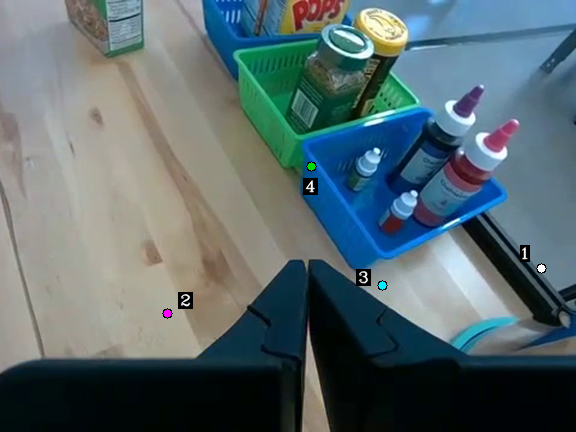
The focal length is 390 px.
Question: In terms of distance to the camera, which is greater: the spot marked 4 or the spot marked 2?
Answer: The spot marked 4

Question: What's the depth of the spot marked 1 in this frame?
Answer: 158.6 cm

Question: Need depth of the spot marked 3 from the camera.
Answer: 32.4 cm

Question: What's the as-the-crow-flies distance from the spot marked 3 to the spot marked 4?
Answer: 11.4 cm

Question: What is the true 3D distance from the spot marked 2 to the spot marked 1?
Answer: 172.7 cm

